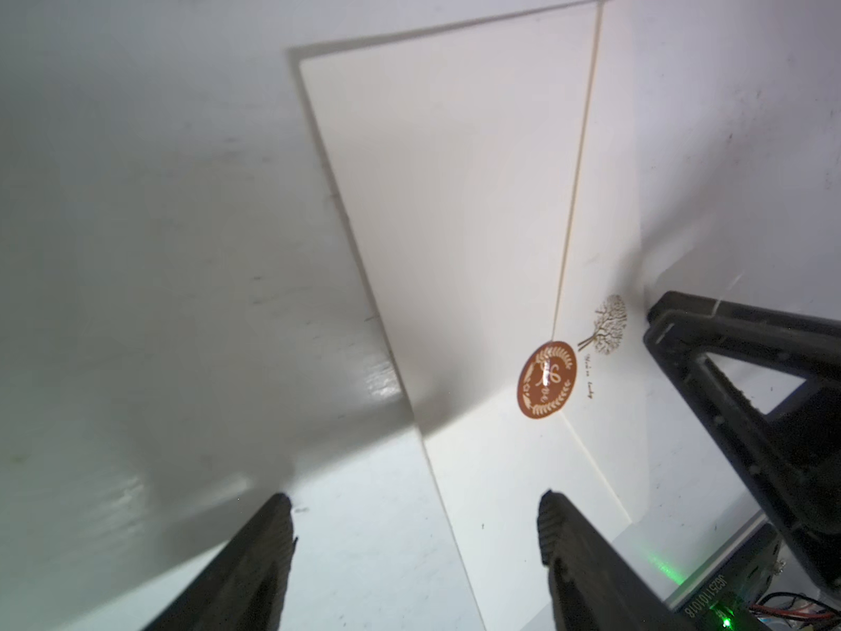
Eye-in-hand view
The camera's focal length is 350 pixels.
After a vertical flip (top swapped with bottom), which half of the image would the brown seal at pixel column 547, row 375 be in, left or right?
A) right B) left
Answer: A)
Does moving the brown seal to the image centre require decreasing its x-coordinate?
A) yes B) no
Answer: A)
